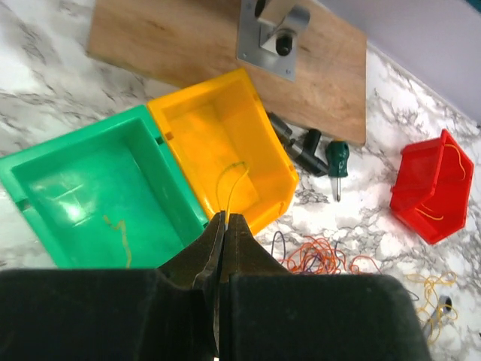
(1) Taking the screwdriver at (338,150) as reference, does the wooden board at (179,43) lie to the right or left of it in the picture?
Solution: Left.
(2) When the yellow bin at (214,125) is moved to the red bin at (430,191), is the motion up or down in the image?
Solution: Down.
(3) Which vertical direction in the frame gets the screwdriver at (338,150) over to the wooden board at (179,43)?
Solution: Up.
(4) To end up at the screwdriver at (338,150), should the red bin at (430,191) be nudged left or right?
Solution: Left.
